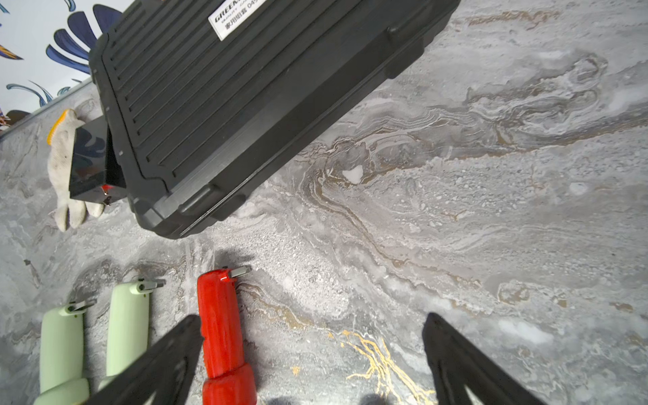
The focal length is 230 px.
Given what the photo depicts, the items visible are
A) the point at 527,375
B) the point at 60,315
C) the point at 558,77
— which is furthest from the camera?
the point at 60,315

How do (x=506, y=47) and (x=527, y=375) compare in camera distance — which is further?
(x=506, y=47)

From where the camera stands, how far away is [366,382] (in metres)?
0.200

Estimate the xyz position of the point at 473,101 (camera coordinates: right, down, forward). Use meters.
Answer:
(0.154, -0.087, 0.219)

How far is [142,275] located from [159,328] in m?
0.069

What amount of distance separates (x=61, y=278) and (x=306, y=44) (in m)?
0.468

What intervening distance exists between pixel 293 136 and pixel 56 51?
523mm

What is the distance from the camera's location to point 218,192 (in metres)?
0.217

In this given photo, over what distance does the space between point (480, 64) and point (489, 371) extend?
258mm

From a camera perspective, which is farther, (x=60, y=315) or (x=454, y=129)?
(x=60, y=315)

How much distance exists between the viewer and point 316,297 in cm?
22.7

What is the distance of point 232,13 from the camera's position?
0.229 m

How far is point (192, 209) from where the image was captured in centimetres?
21.5

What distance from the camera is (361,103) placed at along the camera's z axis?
253mm

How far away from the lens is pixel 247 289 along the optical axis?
0.821ft

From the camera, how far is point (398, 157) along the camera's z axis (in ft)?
0.754

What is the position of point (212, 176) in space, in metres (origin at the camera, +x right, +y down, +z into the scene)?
(-0.092, -0.019, 0.205)

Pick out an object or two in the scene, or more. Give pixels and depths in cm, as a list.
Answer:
- glove (60, 165): 36.4 cm
- black case (227, 87): 21.1 cm
